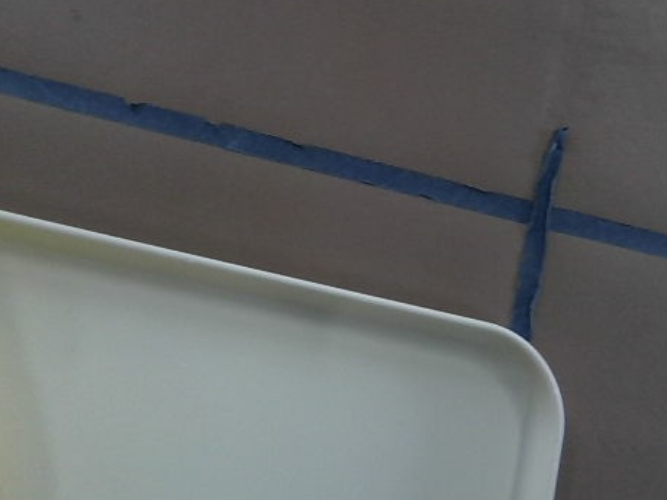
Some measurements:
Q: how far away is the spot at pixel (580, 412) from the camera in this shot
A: 25.7 cm.
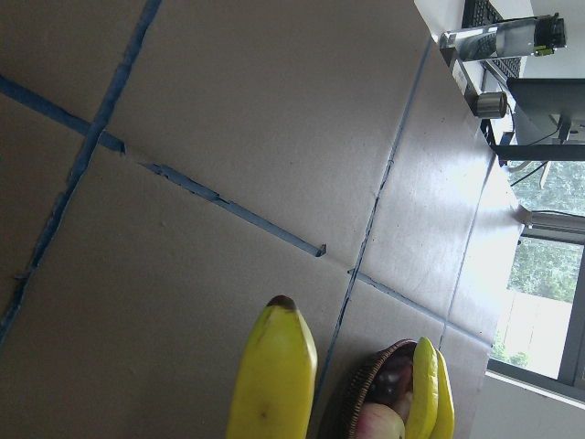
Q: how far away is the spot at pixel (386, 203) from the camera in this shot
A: 63.4 cm.
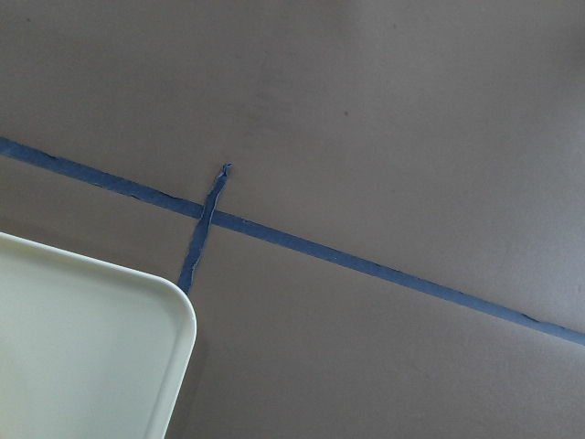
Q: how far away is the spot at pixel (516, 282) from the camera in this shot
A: 37.3 cm.
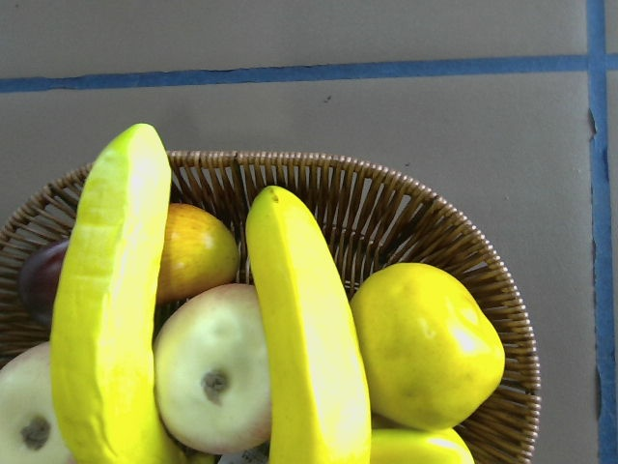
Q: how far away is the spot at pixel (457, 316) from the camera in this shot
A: 19.5 cm.
